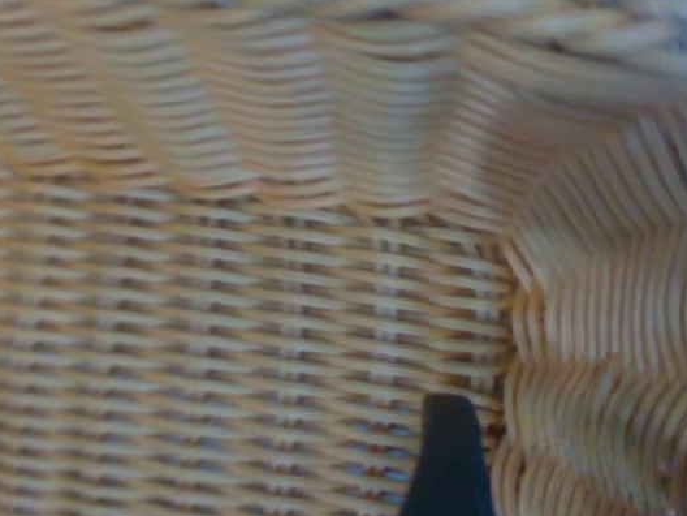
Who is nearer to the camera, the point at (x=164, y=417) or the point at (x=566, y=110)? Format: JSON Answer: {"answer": "point at (x=566, y=110)"}
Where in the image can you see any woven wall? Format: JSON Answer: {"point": [256, 196]}
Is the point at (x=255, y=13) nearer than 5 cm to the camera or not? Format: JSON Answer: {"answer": false}
